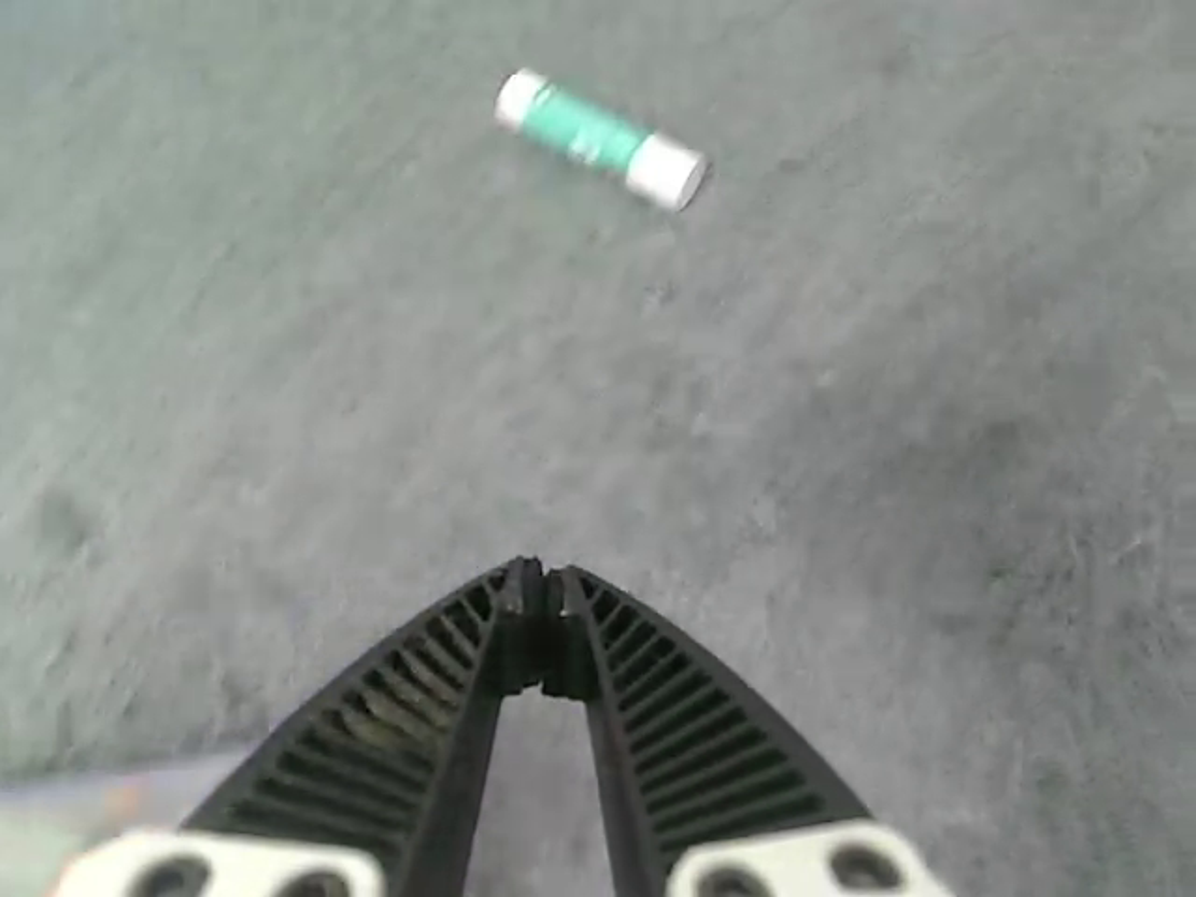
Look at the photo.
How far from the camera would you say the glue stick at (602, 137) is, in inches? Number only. 12.7
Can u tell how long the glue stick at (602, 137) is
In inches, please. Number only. 3.5
